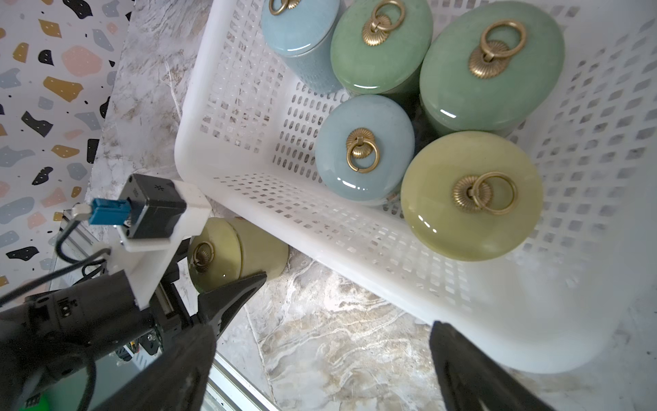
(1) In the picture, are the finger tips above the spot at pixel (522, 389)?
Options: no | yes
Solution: yes
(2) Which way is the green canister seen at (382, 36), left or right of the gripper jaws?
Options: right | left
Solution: right
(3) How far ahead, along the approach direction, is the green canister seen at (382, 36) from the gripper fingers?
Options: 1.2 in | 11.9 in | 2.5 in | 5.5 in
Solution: 5.5 in
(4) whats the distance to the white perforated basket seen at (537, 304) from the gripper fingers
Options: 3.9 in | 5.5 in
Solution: 5.5 in
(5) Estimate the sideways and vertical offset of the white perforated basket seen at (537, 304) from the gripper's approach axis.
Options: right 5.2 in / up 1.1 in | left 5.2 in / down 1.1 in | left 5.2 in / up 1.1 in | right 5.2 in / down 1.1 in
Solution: right 5.2 in / down 1.1 in
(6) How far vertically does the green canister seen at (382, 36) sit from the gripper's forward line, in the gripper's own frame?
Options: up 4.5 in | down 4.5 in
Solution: up 4.5 in
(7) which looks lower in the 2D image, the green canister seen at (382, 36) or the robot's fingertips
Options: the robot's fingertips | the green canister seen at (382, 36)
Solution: the robot's fingertips
